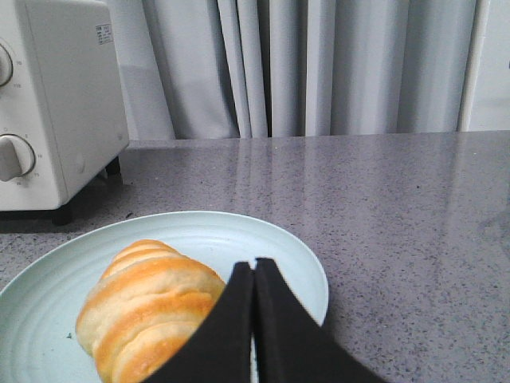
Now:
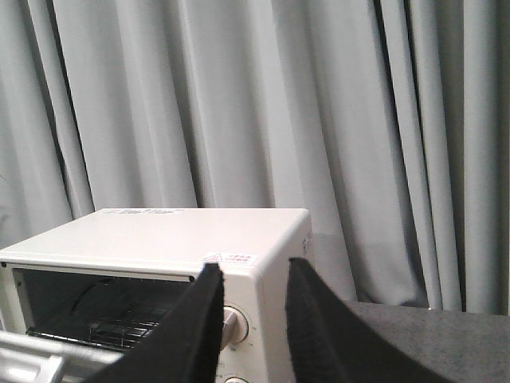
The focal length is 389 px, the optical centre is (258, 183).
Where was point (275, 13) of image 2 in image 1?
out of view
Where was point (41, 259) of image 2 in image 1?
out of view
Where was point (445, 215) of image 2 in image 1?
[252, 43]
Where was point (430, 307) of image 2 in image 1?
[241, 137]
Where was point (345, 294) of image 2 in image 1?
[162, 133]
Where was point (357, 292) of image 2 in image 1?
[176, 135]
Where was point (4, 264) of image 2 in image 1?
out of view
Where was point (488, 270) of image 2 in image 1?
[288, 98]
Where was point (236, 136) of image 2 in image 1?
out of view
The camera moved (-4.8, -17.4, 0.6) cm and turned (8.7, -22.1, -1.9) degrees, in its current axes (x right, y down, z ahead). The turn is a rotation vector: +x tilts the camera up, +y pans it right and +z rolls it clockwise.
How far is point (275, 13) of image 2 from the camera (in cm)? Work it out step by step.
Same point in image 1: out of view, so can't triangulate
Estimated depth ~ 62.3 cm
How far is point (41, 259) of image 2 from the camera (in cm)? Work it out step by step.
Same point in image 1: out of view, so can't triangulate
Estimated depth ~ 44.4 cm
